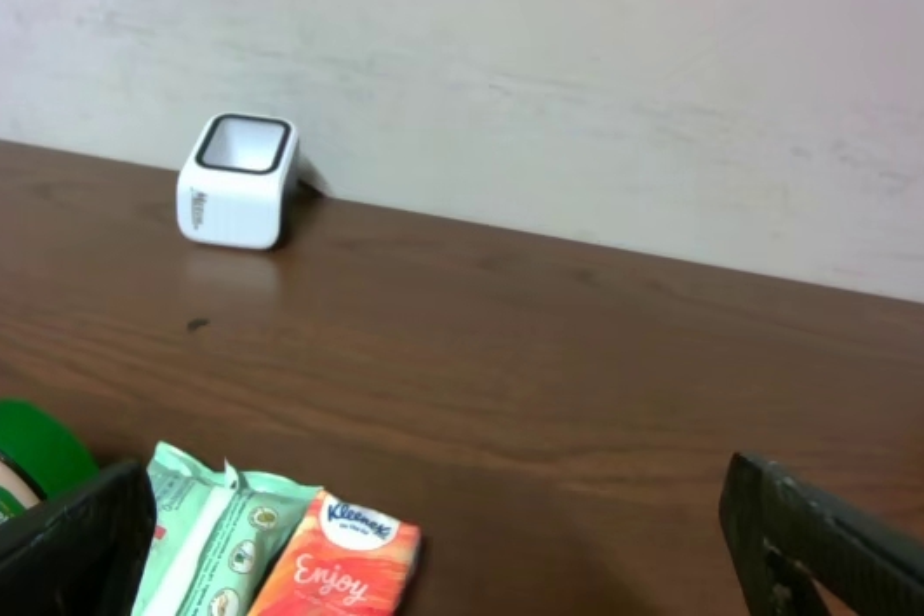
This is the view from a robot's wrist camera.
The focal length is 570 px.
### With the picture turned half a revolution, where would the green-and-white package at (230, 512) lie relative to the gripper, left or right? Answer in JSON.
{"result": "right"}

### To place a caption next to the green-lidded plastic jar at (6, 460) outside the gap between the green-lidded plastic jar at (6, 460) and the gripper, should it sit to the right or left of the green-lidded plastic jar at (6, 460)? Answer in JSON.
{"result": "left"}

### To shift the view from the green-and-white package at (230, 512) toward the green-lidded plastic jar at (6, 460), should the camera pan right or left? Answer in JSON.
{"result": "left"}

